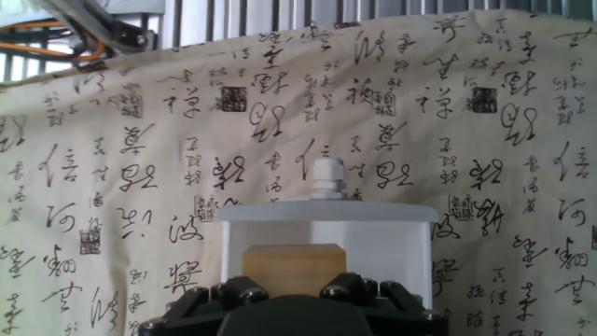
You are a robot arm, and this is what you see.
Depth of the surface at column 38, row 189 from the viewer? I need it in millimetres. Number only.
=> 488
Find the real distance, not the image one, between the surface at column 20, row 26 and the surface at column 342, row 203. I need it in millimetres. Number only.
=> 451
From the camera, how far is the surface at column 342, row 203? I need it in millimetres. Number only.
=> 309
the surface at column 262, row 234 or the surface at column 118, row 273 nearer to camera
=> surface at column 262, row 234
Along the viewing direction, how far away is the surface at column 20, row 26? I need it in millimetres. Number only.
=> 499
